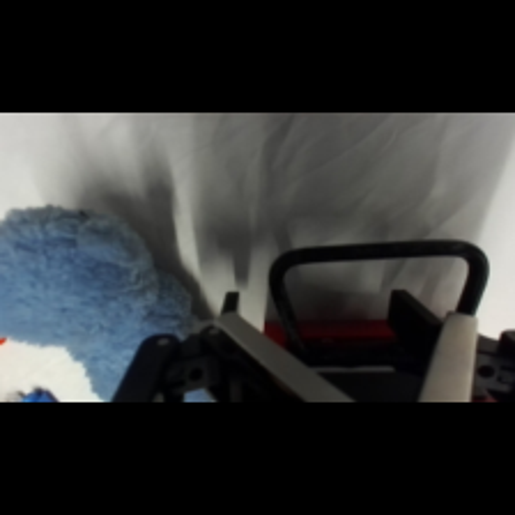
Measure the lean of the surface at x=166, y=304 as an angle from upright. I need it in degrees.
approximately 27°
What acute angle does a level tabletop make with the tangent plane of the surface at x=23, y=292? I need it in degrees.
approximately 15°
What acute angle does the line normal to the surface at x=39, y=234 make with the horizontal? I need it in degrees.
approximately 53°
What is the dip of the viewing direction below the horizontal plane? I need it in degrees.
approximately 65°
